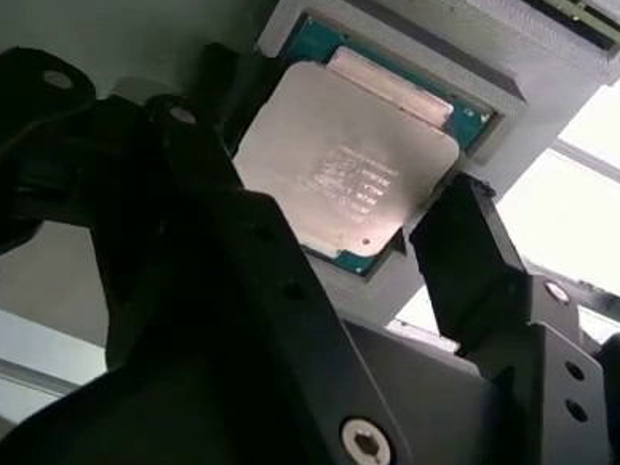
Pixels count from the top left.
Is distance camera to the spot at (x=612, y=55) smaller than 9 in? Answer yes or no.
yes
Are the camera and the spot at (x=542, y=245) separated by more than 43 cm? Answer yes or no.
no
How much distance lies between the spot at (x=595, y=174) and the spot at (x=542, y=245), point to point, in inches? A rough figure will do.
1
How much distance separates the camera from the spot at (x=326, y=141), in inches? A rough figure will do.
5
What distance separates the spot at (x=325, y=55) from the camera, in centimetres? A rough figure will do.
13
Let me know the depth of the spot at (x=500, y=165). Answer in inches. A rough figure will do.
6
